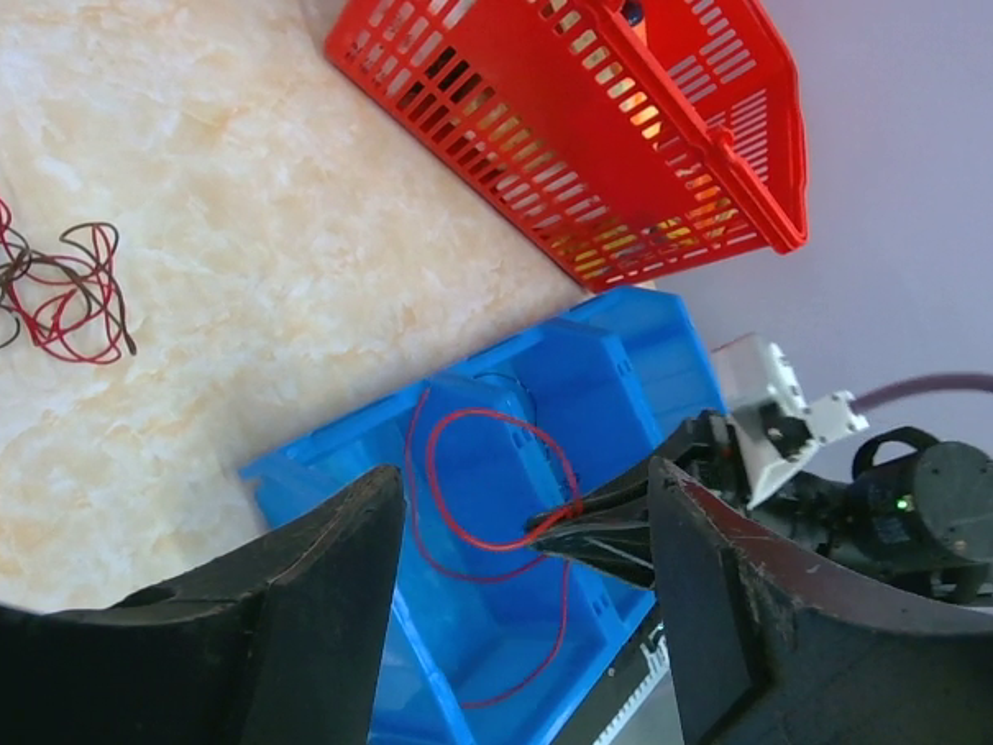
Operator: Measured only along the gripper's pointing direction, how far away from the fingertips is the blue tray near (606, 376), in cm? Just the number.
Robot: 29.4
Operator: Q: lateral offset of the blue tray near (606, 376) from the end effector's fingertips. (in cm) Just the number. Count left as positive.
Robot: -7.3
